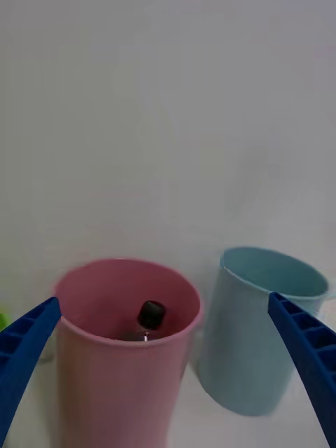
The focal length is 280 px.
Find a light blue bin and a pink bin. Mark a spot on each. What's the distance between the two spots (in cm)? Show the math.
Light blue bin: at (263, 330), depth ≈ 37.0 cm
Pink bin: at (119, 371), depth ≈ 24.2 cm
Difference in the image plane ≈ 17.3 cm
Depth difference = 37.0 - 24.2 = 12.8 cm
Total distance = √(difference in the image plane² + depth difference²) = √(17.3² + 12.8²) = 21.5 cm
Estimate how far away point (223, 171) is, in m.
0.465
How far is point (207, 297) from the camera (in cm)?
55.7
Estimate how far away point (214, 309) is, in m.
0.431
